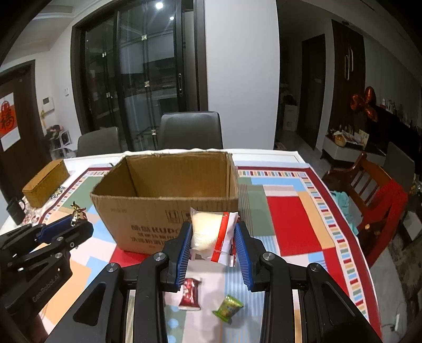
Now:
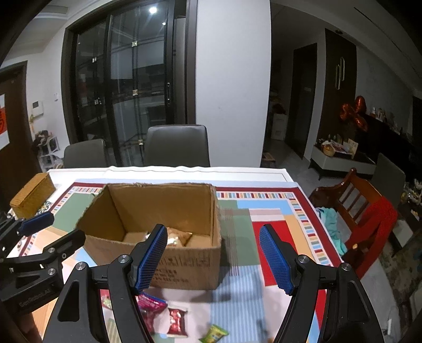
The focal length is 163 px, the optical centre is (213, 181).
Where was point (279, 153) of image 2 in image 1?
[291, 144]
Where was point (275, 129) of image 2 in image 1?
[286, 120]
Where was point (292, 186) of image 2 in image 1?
[304, 167]
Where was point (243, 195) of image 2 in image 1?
[257, 173]
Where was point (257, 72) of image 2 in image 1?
[266, 61]
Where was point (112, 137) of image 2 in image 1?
[125, 129]
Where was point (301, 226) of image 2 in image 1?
[314, 202]
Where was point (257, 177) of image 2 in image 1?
[270, 158]
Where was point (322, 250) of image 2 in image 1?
[335, 225]
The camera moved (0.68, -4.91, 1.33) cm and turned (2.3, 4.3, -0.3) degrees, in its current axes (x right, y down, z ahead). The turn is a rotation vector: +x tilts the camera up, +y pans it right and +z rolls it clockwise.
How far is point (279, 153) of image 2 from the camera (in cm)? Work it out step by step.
Match in image 1: (291, 144)
Lens distortion: too large to triangulate
Depth by eye ≈ 267.6 cm
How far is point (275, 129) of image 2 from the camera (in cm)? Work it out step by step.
Match in image 1: (286, 120)
Lens distortion: too large to triangulate
Depth by eye ≈ 315.4 cm
